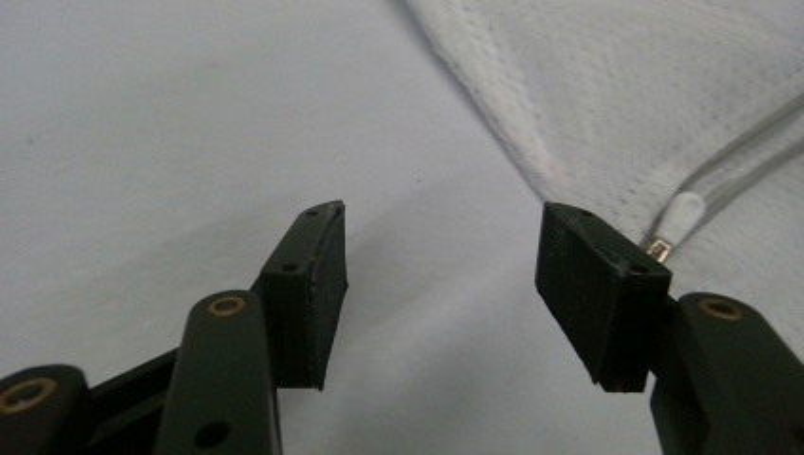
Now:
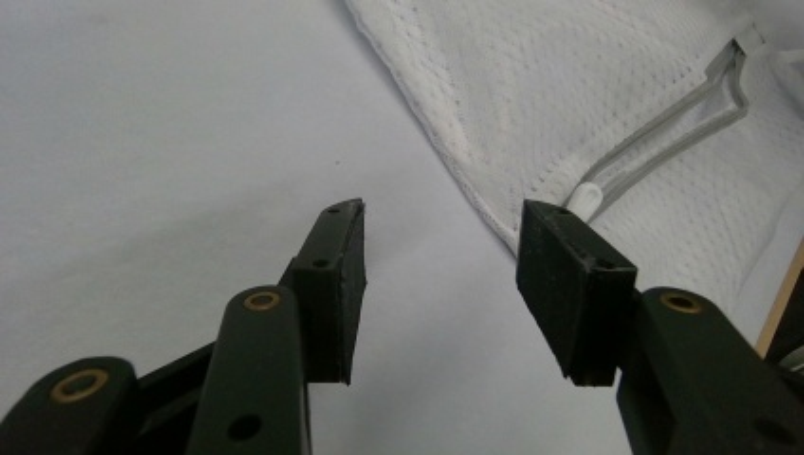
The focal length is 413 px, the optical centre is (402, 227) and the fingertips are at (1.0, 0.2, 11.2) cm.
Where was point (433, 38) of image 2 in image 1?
[510, 55]
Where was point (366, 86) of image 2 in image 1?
[445, 106]
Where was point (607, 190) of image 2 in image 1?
[710, 200]
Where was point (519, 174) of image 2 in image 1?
[607, 187]
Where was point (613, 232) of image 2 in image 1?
[719, 245]
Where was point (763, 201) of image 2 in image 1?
out of view
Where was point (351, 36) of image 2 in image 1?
[429, 60]
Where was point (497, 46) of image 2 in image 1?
[578, 57]
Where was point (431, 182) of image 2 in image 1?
[512, 198]
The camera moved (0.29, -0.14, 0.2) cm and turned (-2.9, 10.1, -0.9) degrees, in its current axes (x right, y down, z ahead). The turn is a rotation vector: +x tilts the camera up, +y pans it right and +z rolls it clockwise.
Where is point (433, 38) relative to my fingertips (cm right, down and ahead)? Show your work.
Same point in image 1: (510, 55)
Lens distortion: small
With the camera's turn undone = (510, 55) rotated by (2.9, -10.1, 0.9) degrees = (439, 37)
Shift in x = 439 − 433 = 6 px, too small to triangulate
Estimated depth ≈ 16.5 cm
Right of the camera = (x − centre x) × depth ÷ focal length = (433 − 402) × 16.5 ÷ 413 = 1.2 cm
Down from the camera = (y − centre y) × depth ÷ focal length = (38 − 227) × 16.5 ÷ 413 = -7.6 cm
From the fingertips = (right, down, depth) − fingertips = (1.2, -7.6, 16.5) − (1.0, 0.2, 11.2) = (0.2, -7.8, 5.3) cm
Between the fingers? no
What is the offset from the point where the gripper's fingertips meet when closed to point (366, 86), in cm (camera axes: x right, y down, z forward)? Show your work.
Same point in image 1: (445, 106)
Lens distortion: small
With the camera's turn undone = (445, 106) rotated by (2.9, -10.1, 0.9) degrees = (374, 83)
Shift in x = 374 − 366 = 8 px, too small to triangulate
Estimated depth ≈ 15.3 cm
Right of the camera = (x − centre x) × depth ÷ focal length = (366 − 402) × 15.3 ÷ 413 = -1.3 cm
Down from the camera = (y − centre y) × depth ÷ focal length = (86 − 227) × 15.3 ÷ 413 = -5.2 cm
From the fingertips = (right, down, depth) − fingertips = (-1.3, -5.2, 15.3) − (1.0, 0.2, 11.2) = (-2.3, -5.4, 4.1) cm
Between the fingers? no
